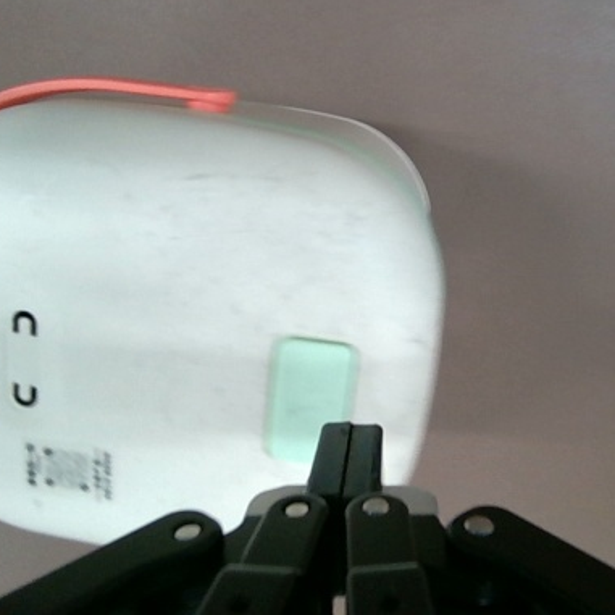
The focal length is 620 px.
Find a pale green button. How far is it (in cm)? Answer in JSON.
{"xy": [312, 397], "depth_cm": 19.7}
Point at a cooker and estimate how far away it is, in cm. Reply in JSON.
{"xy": [163, 309], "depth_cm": 18.9}
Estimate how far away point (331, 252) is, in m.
0.19
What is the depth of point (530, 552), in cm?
9.4
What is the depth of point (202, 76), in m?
0.36
